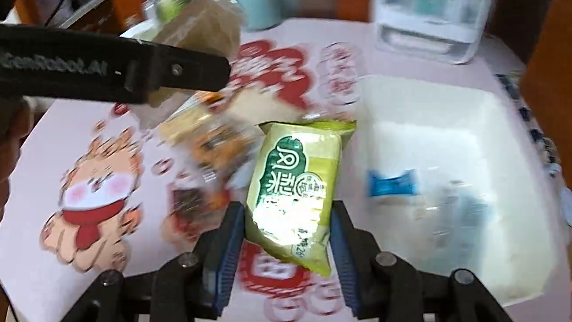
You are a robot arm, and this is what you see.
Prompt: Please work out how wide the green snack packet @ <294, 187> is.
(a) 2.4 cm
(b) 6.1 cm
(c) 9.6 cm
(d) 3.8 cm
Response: d

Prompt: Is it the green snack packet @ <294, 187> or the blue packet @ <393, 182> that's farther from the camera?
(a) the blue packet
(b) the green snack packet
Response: a

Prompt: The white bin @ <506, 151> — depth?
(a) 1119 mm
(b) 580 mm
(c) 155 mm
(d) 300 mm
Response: d

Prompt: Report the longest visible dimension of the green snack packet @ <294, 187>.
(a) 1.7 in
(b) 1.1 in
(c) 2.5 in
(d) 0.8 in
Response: c

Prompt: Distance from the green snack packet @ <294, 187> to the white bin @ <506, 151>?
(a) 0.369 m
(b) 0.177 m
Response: a

